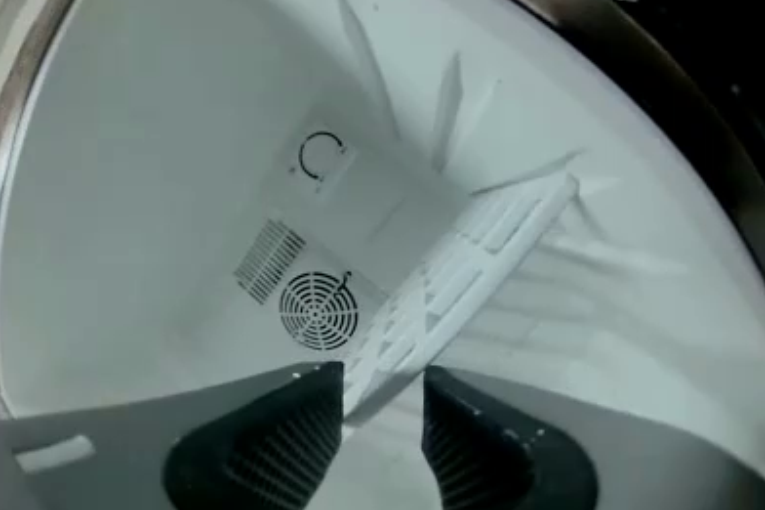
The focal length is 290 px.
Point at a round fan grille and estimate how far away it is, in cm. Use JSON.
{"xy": [315, 303], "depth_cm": 27.9}
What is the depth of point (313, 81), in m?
0.25
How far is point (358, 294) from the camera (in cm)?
27.4
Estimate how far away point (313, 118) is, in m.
0.27
